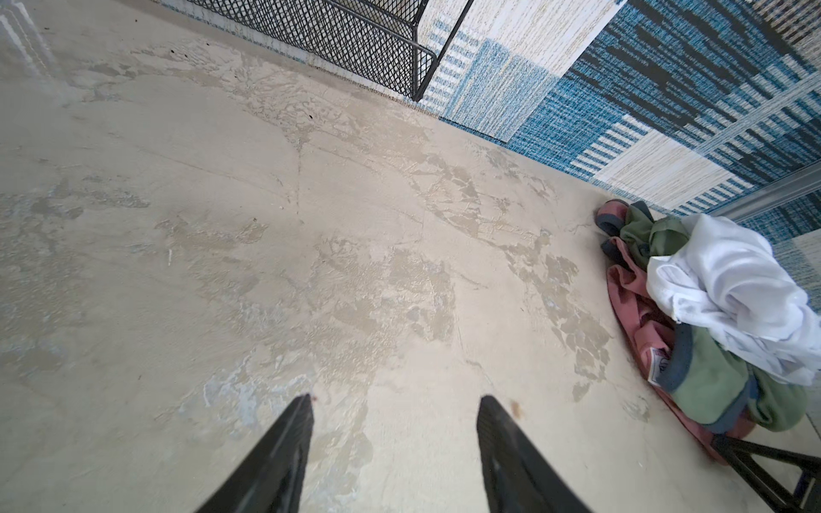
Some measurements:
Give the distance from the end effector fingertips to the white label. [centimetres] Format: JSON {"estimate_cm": 41.6}
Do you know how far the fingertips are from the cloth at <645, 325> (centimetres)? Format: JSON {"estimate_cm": 42.1}
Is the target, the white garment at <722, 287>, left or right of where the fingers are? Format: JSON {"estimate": "right"}
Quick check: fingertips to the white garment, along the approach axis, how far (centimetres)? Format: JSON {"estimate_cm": 20.9}
